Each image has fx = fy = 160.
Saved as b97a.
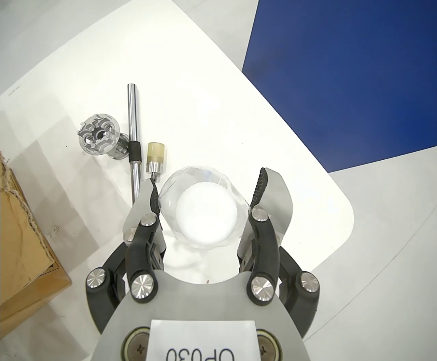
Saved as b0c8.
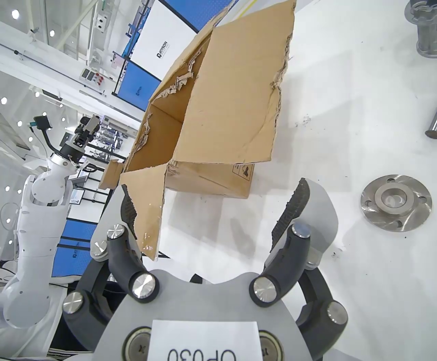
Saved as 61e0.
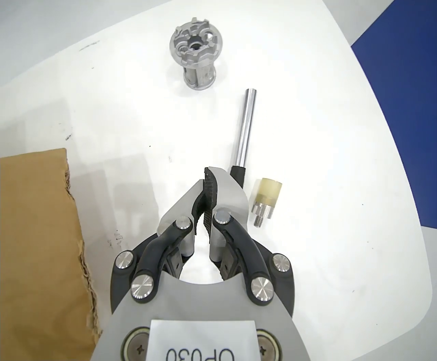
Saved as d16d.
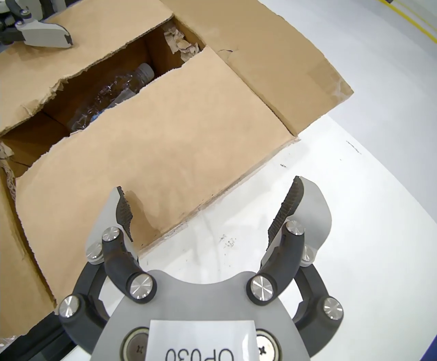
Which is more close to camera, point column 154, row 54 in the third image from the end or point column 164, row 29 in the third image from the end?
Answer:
Point column 164, row 29 in the third image from the end.
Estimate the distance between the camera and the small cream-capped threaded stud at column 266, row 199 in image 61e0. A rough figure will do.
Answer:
It's 19 centimetres away.
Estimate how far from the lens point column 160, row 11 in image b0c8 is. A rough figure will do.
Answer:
The depth is 242 centimetres.
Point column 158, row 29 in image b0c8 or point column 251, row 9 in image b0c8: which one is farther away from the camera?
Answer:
Farther: point column 158, row 29 in image b0c8
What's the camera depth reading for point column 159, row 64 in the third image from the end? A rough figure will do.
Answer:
335 centimetres, roughly.
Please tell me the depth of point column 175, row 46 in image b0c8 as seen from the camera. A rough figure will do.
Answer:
About 293 centimetres from the camera.
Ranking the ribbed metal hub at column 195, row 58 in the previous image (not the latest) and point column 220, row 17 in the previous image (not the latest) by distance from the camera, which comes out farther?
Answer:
Point column 220, row 17 in the previous image (not the latest) is farther.
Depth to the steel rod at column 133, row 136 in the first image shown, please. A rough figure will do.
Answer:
About 26 centimetres from the camera.
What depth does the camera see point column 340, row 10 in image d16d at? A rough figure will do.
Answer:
About 125 centimetres.
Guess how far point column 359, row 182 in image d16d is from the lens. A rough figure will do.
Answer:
I'd estimate 28 centimetres.
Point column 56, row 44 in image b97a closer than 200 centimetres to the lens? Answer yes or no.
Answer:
Yes.
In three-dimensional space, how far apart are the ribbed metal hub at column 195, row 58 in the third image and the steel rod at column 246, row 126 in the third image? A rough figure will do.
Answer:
Around 9 centimetres, point to point.
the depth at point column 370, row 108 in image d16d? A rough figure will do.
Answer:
It's about 102 centimetres away.
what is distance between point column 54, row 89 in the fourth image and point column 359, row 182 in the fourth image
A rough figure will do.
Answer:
I'd say 46 centimetres.
